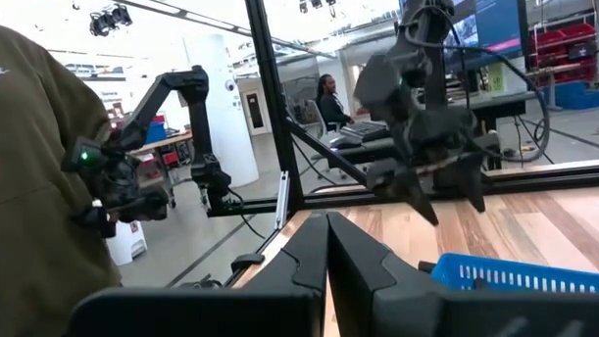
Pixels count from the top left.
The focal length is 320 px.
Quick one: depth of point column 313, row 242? Close to 78 millimeters.
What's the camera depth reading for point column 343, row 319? Depth: 80 millimeters.
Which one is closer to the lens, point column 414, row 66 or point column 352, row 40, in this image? The nearer one is point column 414, row 66.
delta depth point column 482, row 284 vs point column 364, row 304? by 289 millimeters
